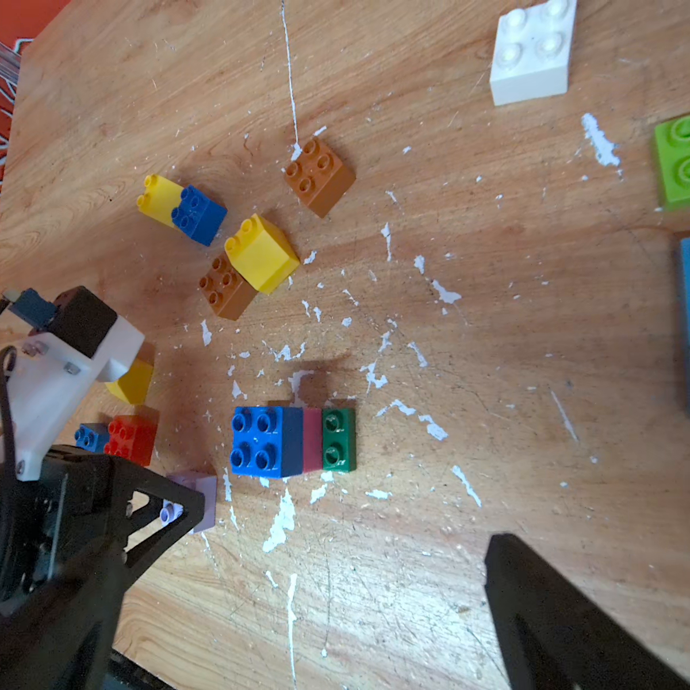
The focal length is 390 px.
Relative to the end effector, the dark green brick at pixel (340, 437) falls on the right.
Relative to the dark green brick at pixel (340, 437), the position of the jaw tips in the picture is lower.
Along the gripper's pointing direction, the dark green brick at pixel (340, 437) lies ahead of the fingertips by 0.106 meters.
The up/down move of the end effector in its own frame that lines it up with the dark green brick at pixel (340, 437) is 0.054 meters down.
